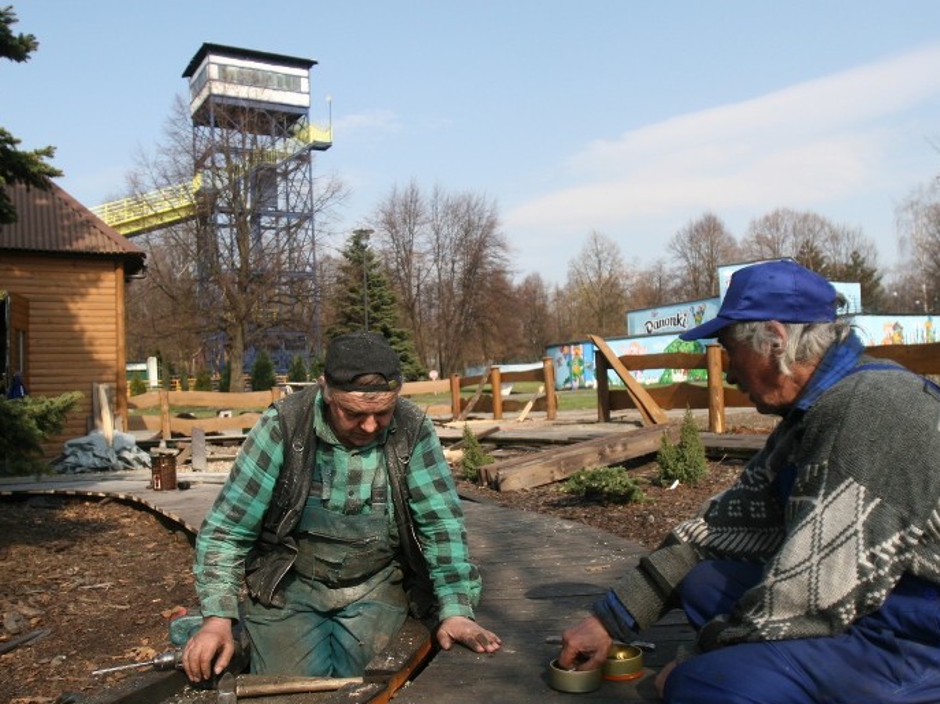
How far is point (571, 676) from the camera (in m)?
2.864
